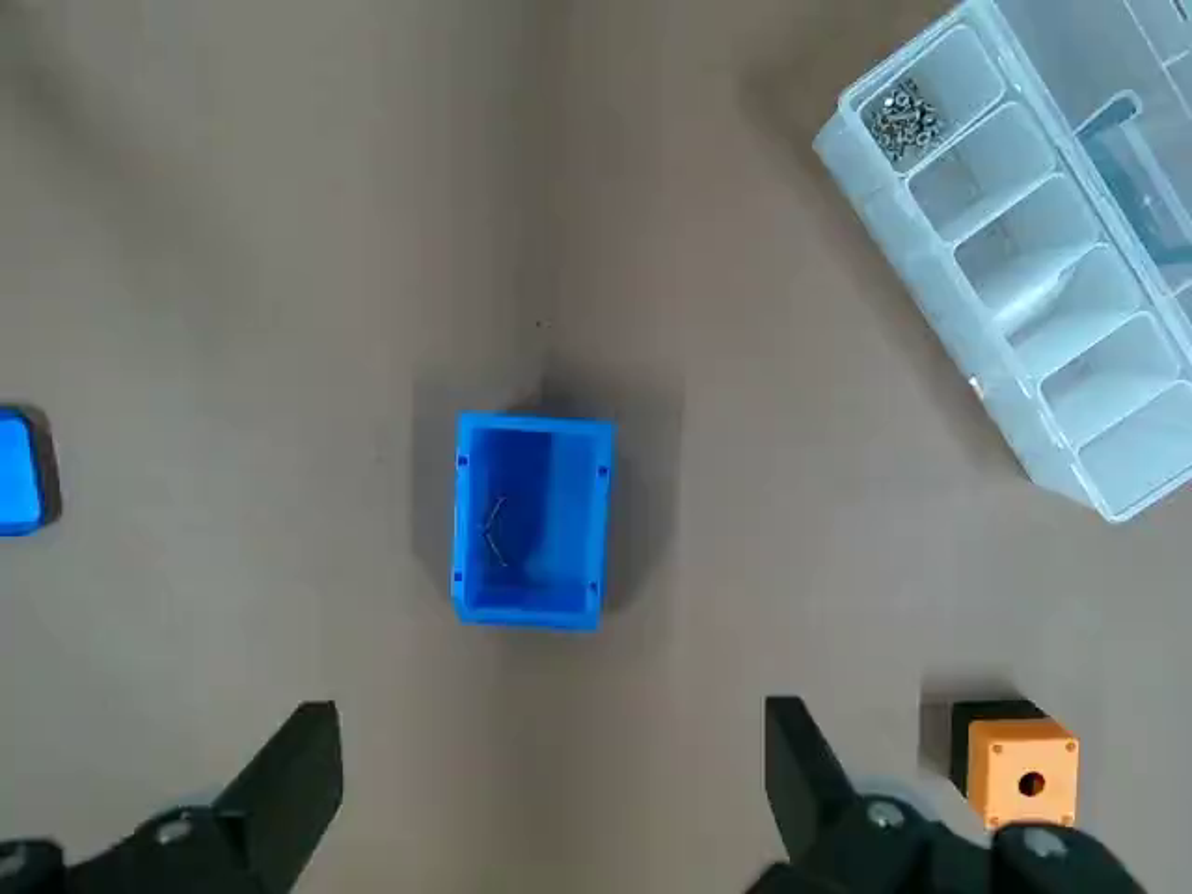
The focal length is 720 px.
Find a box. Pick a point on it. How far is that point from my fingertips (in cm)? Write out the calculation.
Where the fingertips would meet: pixel (558, 703), depth ≈ 15.6 cm
Box: pixel (464, 541), depth ≈ 53.6 cm
Ahead = object depth - fingertip depth = 53.6 - 15.6 = 38.0 cm
Right of the fingertips ≈ -9.1 cm
Down from the fingertips ≈ 1.3 cm
Total distance = √(ahead² + right² + down²) = √(38.0² + (-9.1)² + 1.3²) = 39.1 cm
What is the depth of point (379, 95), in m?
0.566
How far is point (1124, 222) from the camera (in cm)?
47.8
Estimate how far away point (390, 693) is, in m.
0.637
